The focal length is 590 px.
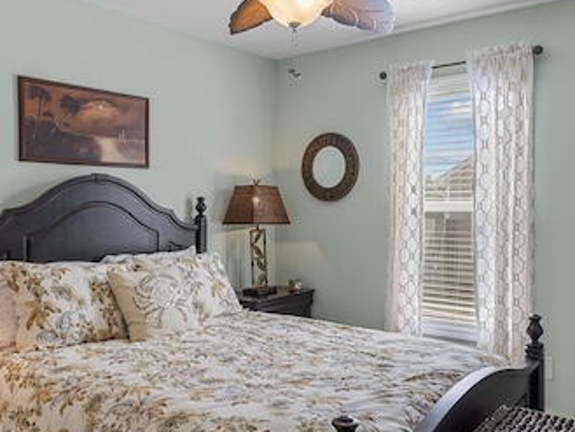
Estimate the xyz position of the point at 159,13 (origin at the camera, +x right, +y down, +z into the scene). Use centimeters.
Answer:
(-83, -132, 384)

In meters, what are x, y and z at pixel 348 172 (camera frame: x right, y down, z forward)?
(0.47, -0.34, 4.49)

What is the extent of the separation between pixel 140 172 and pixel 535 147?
255 cm

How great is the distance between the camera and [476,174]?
3786 mm

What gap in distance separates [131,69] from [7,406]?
231cm

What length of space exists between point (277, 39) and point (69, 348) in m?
2.72

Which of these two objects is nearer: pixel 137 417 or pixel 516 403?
pixel 137 417

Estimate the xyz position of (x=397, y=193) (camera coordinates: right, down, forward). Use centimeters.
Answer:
(78, -16, 415)

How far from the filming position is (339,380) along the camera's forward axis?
226cm

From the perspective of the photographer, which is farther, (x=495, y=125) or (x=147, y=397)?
(x=495, y=125)

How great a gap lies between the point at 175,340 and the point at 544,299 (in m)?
2.24

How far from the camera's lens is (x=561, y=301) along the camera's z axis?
353cm

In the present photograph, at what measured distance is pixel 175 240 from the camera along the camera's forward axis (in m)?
4.06

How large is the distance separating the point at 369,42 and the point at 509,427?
3152 mm

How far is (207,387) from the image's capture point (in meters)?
2.18

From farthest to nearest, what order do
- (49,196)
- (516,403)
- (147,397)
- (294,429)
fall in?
1. (49,196)
2. (516,403)
3. (147,397)
4. (294,429)

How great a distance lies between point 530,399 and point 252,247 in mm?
2488

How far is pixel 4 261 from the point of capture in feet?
10.1

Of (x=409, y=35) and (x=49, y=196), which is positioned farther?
(x=409, y=35)

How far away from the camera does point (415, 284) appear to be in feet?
13.4

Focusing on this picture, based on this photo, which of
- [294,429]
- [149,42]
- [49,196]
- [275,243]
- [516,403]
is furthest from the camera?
[275,243]

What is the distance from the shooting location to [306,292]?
14.8 ft

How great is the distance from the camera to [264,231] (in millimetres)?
4847
